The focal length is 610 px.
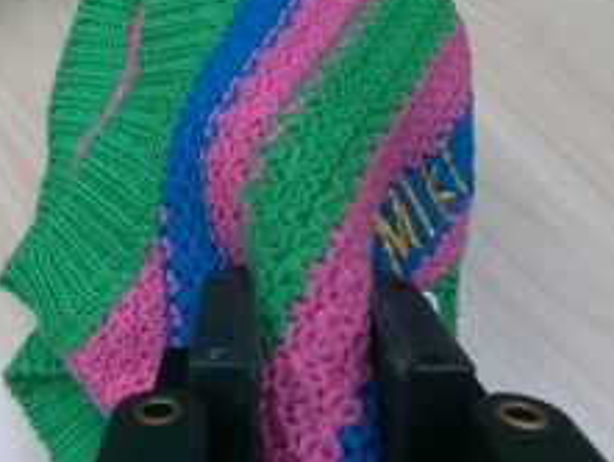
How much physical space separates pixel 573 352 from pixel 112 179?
0.165 meters

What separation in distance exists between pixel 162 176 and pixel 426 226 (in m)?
0.058

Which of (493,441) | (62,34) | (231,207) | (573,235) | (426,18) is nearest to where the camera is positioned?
(493,441)

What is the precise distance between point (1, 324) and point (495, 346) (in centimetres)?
17.9

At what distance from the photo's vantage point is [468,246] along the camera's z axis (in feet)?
0.768

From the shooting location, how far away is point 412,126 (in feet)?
0.415

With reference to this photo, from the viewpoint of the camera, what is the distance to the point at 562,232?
0.782ft

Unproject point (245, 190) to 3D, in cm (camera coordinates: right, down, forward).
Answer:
(-1.0, -0.7, 10.0)

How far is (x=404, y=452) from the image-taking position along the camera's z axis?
0.074 meters

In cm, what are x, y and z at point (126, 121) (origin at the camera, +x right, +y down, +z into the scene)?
(-4.7, -2.8, 15.3)

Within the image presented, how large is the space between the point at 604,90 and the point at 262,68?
20.8 cm

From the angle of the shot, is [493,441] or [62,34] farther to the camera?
[62,34]

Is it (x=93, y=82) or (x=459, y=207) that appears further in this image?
(x=93, y=82)

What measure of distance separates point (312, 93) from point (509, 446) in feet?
0.220

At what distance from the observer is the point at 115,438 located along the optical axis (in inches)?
2.38

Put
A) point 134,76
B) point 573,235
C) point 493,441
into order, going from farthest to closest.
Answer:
point 573,235 > point 134,76 > point 493,441

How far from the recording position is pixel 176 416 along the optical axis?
0.213ft

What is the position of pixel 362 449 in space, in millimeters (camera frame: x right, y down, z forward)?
(7, 29, 80)

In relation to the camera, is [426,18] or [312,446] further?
[426,18]

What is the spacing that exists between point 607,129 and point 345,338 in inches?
8.60

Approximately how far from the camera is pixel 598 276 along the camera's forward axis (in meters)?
0.230

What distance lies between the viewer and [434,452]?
0.244ft

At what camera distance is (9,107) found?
26.2cm
